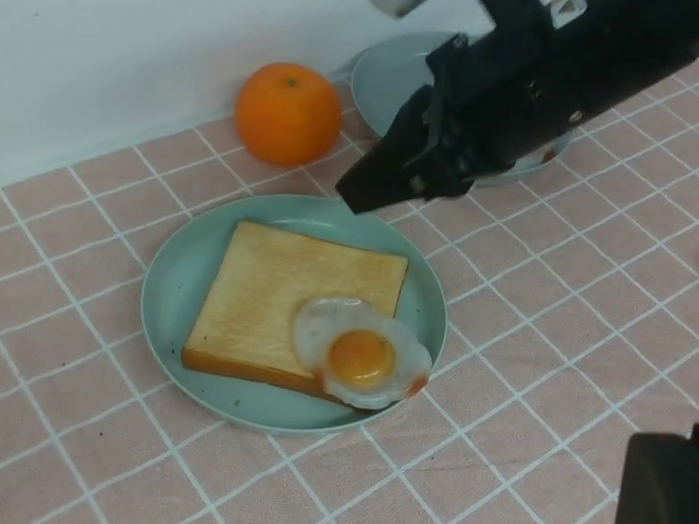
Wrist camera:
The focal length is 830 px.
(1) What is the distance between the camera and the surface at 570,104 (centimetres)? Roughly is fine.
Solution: 38
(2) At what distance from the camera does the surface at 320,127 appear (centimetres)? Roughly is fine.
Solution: 61
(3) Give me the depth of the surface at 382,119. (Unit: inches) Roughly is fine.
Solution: 28
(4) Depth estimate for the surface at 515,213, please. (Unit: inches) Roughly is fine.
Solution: 26
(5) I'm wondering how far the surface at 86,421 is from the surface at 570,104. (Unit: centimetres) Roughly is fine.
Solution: 31
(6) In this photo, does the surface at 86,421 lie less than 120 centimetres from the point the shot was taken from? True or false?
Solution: True
